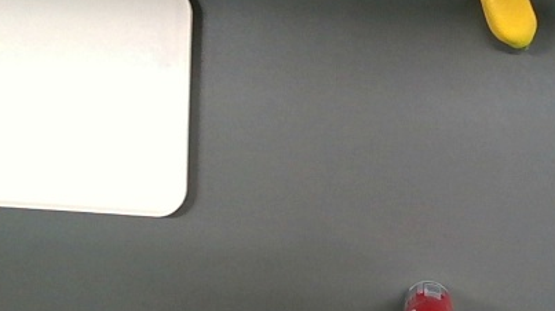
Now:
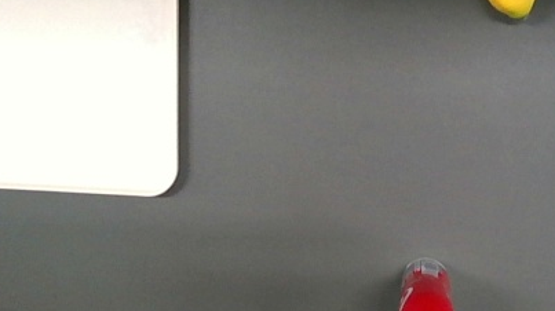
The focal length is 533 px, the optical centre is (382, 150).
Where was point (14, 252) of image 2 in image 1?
[22, 270]
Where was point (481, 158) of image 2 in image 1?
[483, 183]
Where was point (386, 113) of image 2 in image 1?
[391, 138]
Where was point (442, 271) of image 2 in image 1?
[445, 294]
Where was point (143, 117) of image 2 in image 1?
[154, 139]
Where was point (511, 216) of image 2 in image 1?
[512, 240]
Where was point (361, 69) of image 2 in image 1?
[367, 95]
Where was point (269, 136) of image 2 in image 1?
[276, 159]
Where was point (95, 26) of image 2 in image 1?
[110, 51]
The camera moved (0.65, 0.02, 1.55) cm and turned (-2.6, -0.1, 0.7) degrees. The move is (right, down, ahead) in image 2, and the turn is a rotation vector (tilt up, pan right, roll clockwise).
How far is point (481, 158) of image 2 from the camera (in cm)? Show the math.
Match in image 1: (483, 183)
Lens distortion: small
Without the rotation = (483, 183) rotated by (2.6, 0.1, -0.7) degrees = (484, 158)
Shift in x = 484 - 481 = 3 px, too small to triangulate
Depth ≈ 58.4 cm
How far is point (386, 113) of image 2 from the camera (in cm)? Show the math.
Match in image 1: (391, 138)
Lens distortion: small
Without the rotation = (391, 138) rotated by (2.6, 0.1, -0.7) degrees = (392, 114)
Shift in x = 392 - 386 = 6 px, too small to triangulate
Depth ≈ 58.6 cm
